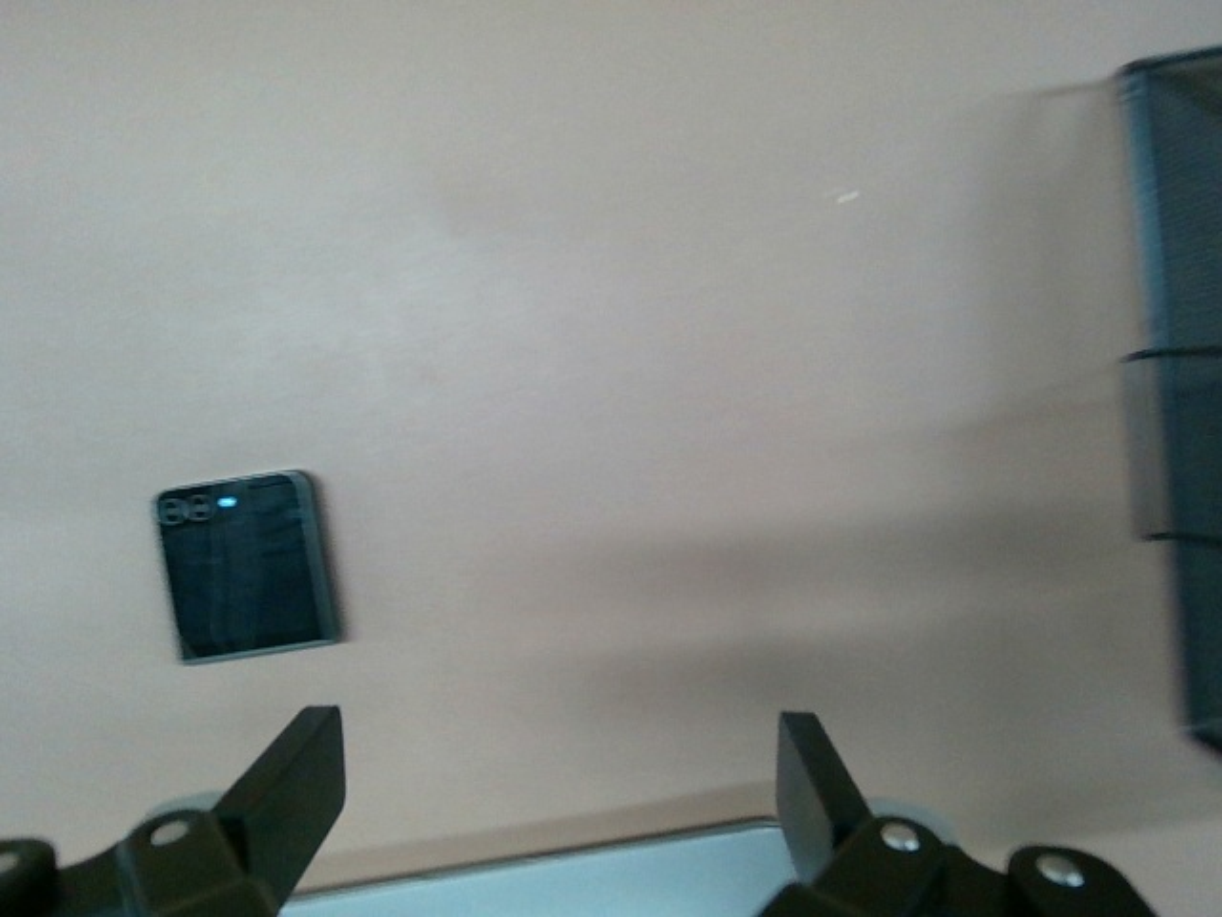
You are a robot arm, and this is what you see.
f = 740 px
Q: Determine the physical width of the small dark folded phone located at x=249, y=566.
A: 3 in.
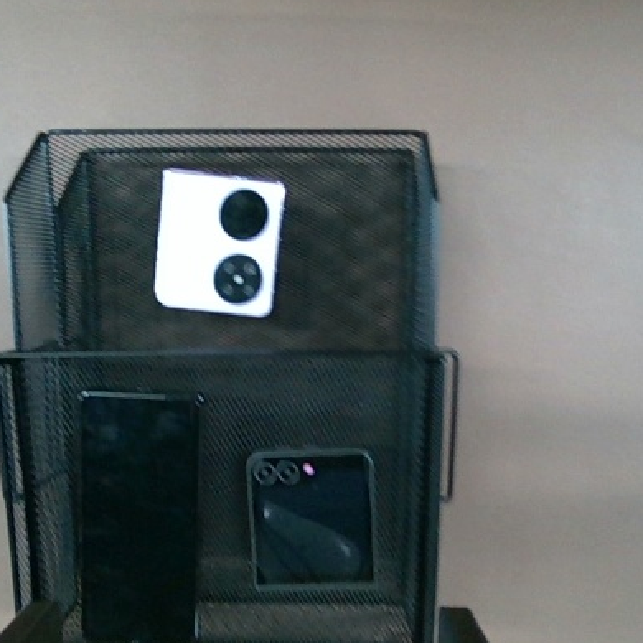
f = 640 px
Q: Determine the physical width of the lilac-white phone located at x=221, y=244.
A: 3 in.
